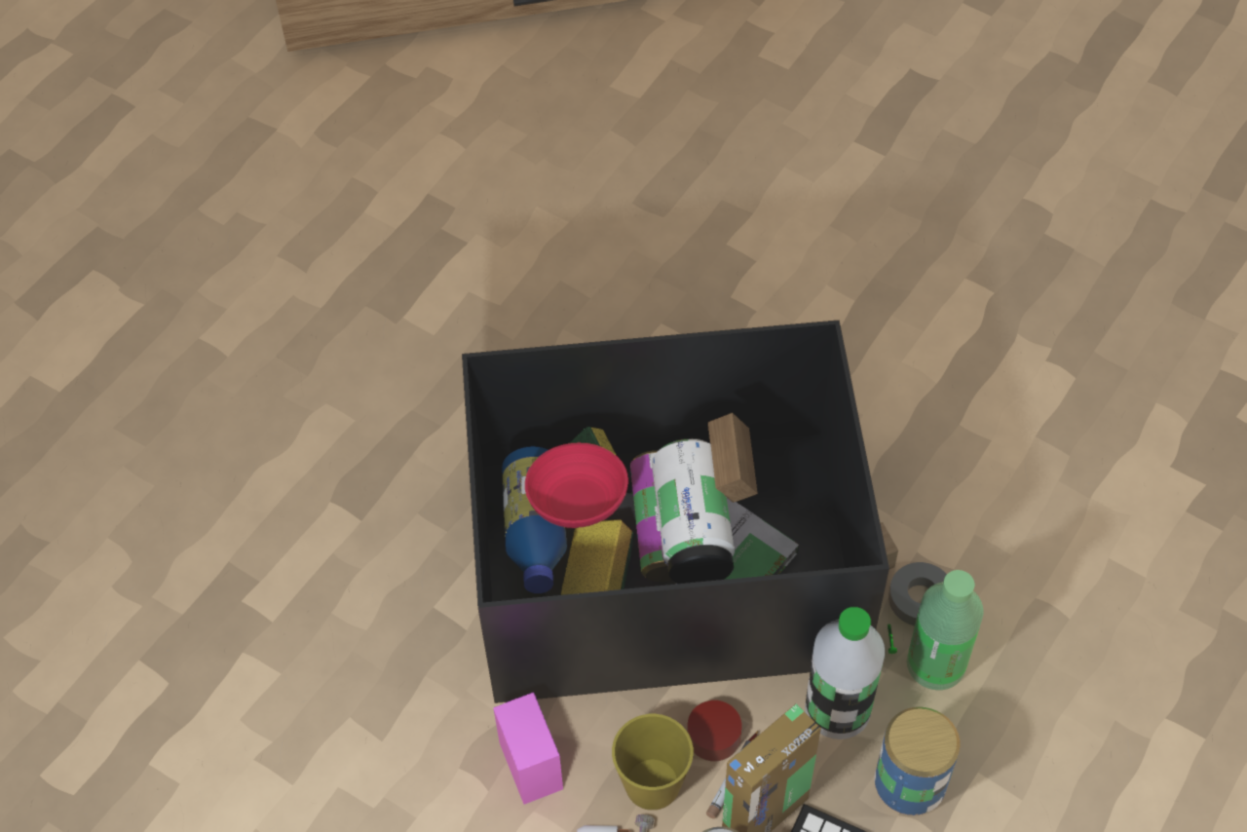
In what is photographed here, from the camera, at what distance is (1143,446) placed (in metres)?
2.14

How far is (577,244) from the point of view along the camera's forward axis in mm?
2316

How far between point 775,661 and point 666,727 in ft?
0.49

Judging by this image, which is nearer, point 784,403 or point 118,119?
point 784,403

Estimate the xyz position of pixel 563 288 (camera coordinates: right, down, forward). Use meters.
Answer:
(-0.073, -0.155, 2.278)

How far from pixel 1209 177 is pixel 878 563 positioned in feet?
2.75

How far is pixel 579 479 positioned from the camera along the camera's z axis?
1.98 metres

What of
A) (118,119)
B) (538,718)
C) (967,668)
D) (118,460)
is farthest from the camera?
(118,119)

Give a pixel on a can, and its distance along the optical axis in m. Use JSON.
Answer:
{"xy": [917, 760], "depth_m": 1.821}

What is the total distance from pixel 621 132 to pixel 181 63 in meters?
0.60

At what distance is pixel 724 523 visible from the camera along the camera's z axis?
6.262 feet

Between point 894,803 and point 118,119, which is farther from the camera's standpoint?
point 118,119

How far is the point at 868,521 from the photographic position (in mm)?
1877

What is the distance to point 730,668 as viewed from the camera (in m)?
1.97

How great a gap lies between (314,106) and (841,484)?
2.961 feet

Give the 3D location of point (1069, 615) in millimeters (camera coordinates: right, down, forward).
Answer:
(483, 216, 2026)

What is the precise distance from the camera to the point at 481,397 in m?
2.02

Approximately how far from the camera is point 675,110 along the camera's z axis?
243.4cm
